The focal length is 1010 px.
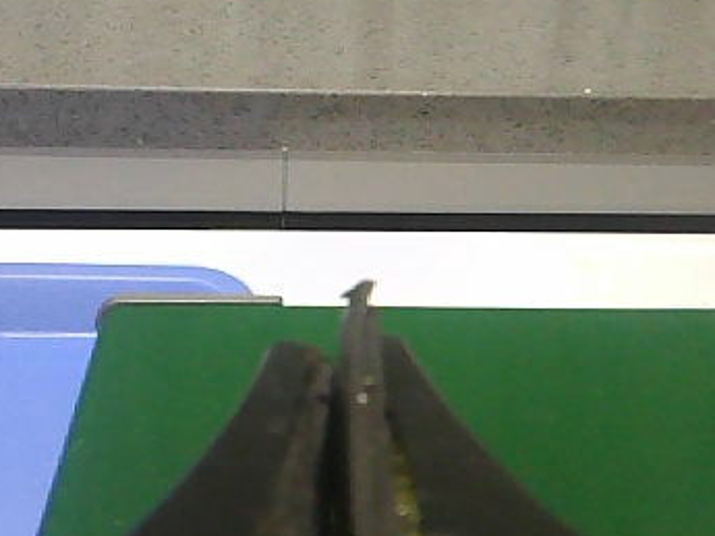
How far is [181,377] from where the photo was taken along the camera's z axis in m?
0.407

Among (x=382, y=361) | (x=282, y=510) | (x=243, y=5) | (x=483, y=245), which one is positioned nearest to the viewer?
(x=282, y=510)

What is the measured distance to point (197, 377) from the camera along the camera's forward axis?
0.407m

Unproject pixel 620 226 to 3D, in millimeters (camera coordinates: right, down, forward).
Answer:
(163, -26, 636)

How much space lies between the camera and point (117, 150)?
59.0cm

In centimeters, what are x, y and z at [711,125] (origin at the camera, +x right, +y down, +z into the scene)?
(20.4, -8.2, 58.6)

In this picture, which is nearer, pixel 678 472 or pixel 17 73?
pixel 678 472

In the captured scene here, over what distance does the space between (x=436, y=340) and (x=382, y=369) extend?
1.063 ft

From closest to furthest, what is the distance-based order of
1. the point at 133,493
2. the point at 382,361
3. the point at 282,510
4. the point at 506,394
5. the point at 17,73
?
the point at 282,510 < the point at 382,361 < the point at 133,493 < the point at 506,394 < the point at 17,73

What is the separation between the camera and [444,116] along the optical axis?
58.7cm

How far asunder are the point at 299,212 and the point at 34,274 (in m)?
0.172

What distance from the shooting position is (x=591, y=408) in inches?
15.70

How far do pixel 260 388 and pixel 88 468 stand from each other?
0.282 meters

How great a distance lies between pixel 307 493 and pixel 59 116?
524 millimetres

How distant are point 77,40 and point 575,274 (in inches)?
13.23

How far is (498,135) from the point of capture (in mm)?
595

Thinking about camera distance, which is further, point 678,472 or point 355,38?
point 355,38

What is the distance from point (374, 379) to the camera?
10.6 centimetres

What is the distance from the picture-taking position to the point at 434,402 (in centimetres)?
9.9

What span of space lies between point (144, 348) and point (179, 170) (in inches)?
8.21

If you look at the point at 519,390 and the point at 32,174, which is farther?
the point at 32,174

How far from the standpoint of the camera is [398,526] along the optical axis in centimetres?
8.1

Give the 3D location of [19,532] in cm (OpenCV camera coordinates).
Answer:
(-13.6, 10.6, 42.2)
